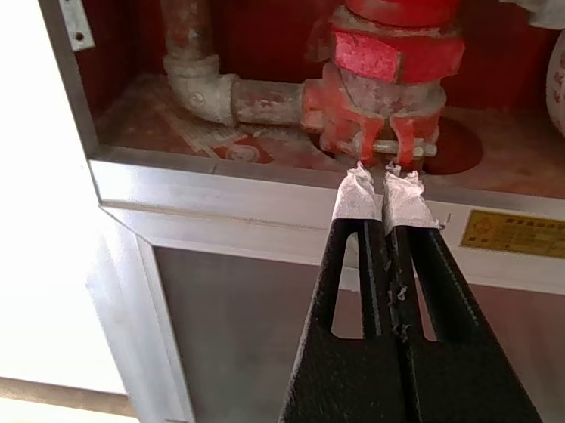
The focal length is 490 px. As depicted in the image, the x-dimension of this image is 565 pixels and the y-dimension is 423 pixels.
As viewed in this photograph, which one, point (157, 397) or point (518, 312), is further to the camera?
point (157, 397)

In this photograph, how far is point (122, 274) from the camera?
1.417 feet

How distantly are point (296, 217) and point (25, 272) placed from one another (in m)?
0.646

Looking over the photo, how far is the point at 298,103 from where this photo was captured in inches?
14.94

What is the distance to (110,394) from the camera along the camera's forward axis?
1062 mm

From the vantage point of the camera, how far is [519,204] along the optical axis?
0.313 meters

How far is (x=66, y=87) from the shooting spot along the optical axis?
323 millimetres

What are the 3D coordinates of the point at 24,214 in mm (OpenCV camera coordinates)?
(-365, 5, 743)

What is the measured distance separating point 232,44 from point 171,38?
9.3cm

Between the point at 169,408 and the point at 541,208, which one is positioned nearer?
the point at 541,208

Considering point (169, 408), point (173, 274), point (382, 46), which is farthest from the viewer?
point (169, 408)

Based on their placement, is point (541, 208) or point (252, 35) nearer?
point (541, 208)

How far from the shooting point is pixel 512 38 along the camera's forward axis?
0.390m

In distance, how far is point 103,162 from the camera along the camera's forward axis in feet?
1.167

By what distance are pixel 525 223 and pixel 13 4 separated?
338 millimetres

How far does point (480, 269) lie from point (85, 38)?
311 mm

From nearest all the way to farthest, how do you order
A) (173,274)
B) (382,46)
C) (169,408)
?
(382,46)
(173,274)
(169,408)

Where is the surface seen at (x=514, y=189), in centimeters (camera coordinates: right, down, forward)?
(16.9, -1.6, 33.9)

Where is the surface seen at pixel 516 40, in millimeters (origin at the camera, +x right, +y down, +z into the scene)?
(197, -144, 390)

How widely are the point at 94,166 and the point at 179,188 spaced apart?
0.062 meters

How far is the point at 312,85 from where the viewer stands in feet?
1.230

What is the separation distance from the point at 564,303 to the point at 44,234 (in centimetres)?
69.8

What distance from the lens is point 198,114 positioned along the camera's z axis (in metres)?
0.397
